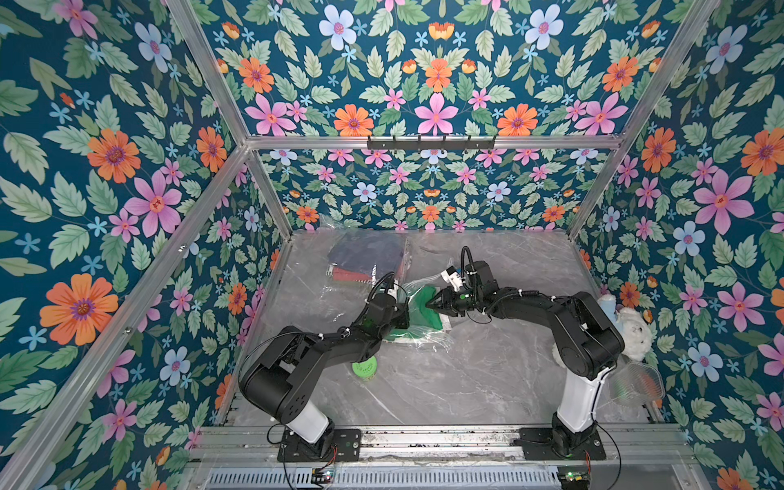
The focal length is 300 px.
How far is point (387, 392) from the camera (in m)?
0.84
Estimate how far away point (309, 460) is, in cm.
72.6
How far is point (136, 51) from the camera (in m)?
0.61
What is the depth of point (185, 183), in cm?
74.0
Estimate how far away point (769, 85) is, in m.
0.58
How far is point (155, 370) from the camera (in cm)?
66.0
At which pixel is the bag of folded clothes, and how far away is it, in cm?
(354, 255), 101.9 cm
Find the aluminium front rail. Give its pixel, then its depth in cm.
(218, 447), 76.2 cm
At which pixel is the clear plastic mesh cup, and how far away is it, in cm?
(635, 382), 87.5 cm
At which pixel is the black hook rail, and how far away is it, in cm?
(394, 144), 94.0 cm
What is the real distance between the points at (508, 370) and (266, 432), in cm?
65.9
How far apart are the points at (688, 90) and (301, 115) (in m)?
1.03
